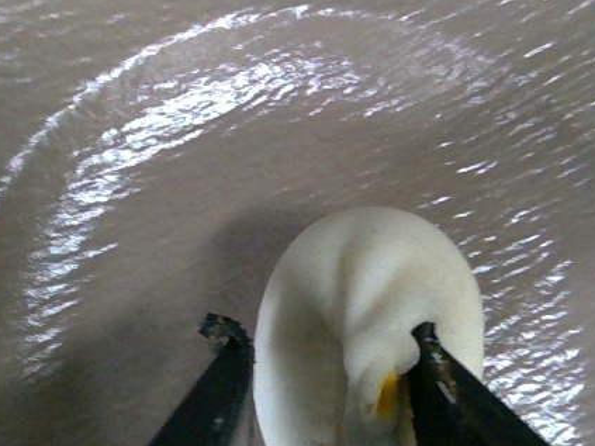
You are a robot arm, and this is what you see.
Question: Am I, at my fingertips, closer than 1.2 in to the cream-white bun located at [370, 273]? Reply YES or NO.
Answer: YES

